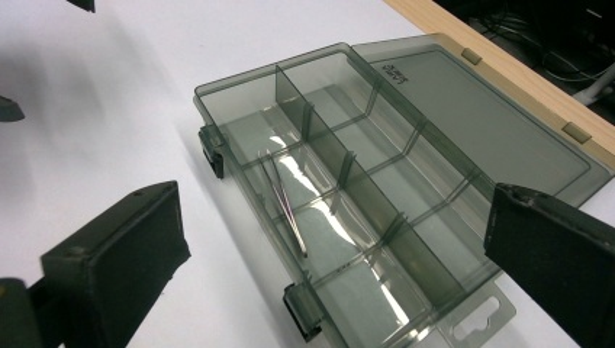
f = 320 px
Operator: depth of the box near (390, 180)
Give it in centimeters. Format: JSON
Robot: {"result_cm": 23.4}
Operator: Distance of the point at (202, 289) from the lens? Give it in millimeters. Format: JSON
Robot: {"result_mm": 182}
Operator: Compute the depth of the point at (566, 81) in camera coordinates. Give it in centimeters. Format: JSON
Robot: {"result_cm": 136.1}
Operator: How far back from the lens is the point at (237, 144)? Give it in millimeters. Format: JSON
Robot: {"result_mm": 241}
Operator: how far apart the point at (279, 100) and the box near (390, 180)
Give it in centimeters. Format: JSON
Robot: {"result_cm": 11.0}
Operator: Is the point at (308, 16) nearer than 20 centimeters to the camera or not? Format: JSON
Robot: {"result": false}
